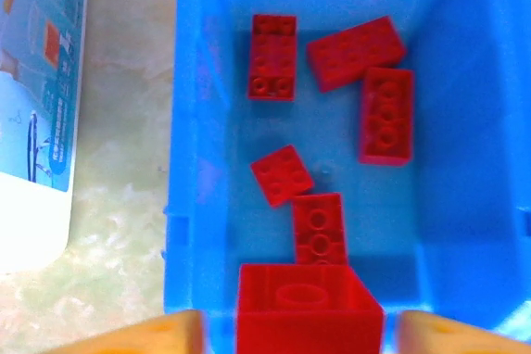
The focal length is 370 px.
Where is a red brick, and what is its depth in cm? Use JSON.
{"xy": [309, 340], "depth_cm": 7.6}
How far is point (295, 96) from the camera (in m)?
0.27
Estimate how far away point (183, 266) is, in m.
0.14
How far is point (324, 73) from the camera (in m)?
0.25
